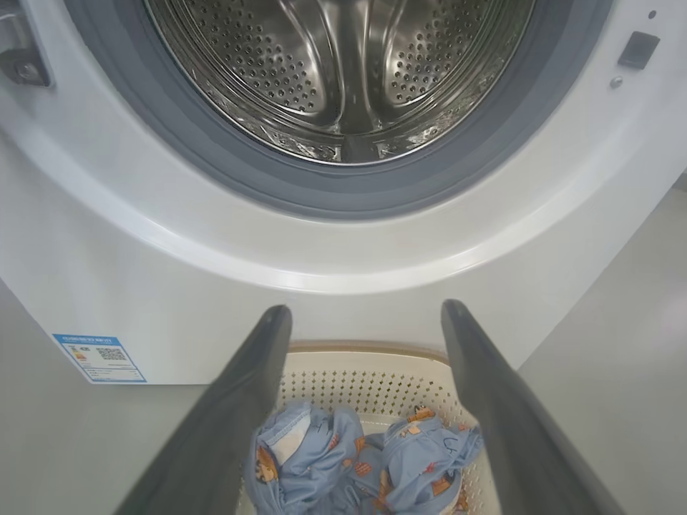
**Question:** Range to the clothes seen at (362, 465)? Tell me briefly.
**Answer:** The clothes seen at (362, 465) sits about 0.404 m away.

**Question:** Range to the spot at (61, 340)? Tell me briefly.
**Answer:** It's about 0.390 m away.

**Question:** Determine whether the spot at (366, 370) is positioned at a distance of less than 0.25 m from the camera. True or false?
**Answer:** False.

